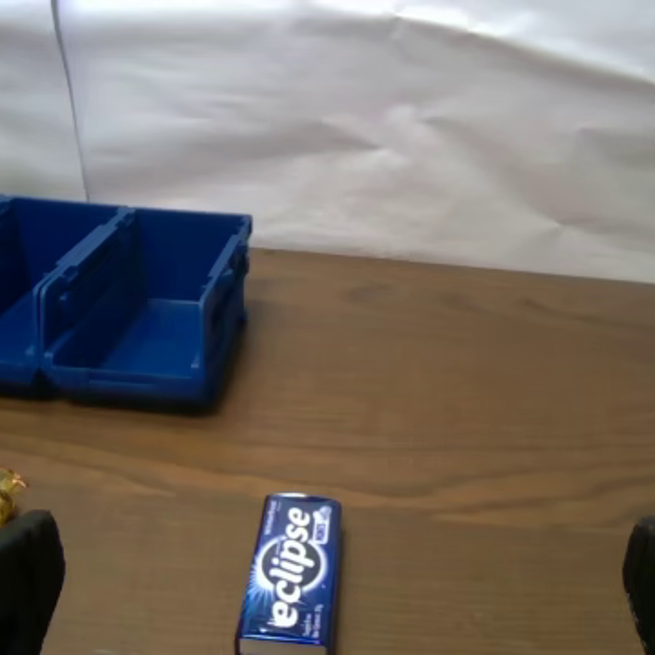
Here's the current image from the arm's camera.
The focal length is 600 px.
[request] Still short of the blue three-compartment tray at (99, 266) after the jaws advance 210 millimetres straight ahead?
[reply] Yes
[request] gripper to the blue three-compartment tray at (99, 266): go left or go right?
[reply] Left
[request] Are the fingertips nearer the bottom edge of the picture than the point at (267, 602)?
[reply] No
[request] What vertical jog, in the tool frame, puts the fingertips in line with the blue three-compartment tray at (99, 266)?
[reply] 79 millimetres down
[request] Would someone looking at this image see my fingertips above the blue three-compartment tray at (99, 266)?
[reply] No
